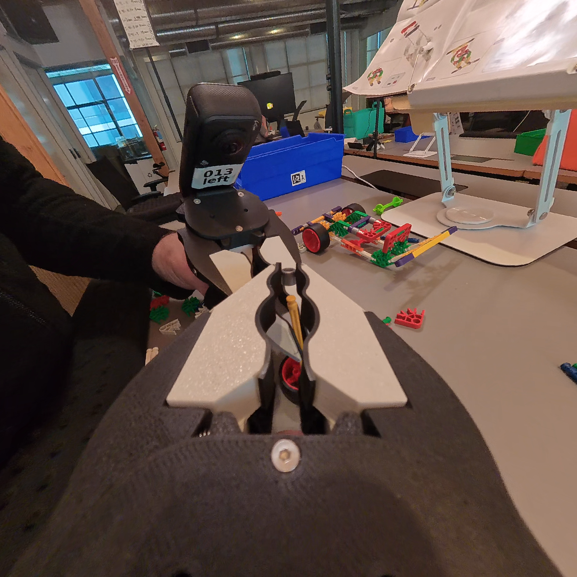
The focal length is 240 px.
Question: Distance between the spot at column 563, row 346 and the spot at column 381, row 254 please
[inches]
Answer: 7.1 inches

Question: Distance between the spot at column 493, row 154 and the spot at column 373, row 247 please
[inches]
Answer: 75.9 inches

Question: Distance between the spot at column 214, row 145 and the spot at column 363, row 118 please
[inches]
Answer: 134.9 inches

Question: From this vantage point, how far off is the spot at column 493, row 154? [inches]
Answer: 63.1 inches

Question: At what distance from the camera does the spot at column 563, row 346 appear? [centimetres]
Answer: 19.7 centimetres

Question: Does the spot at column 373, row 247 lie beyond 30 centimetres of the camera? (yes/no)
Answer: Yes

